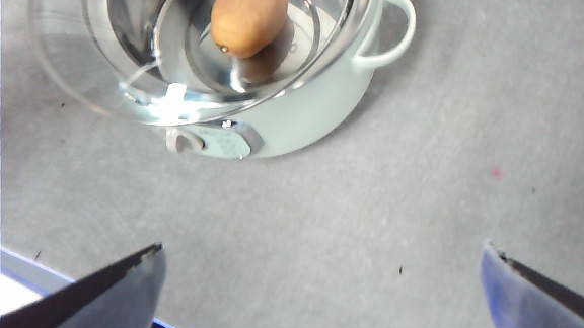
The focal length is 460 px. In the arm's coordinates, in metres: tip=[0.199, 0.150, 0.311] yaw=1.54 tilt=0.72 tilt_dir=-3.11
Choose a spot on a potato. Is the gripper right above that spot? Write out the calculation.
Potato: at (248, 8)
Spot straight below the gripper: (345, 309)
Gap right in the image ≈ -0.081 m
Gap up in the image ≈ 0.237 m
Image right, in the arm's axes = (cos(yaw), sin(yaw)) = (cos(1.54), sin(1.54)) = (0.031, 1.000)
Image up, in the arm's axes = (-sin(yaw), cos(yaw)) = (-1.000, 0.031)
Move = gap right · image right + gap up · image up = -0.081 · (0.031, 1.000) + 0.237 · (-1.000, 0.031) = (-0.240, -0.074) m
Target = tip + move = (0.199, 0.150) + (-0.240, -0.074) = (-0.041, 0.076) m
Distance to move = √((-0.240)² + (-0.074)²) = 0.251 m
Lined up (within 0.02 m)? 0.251 ≥ 0.02, so no
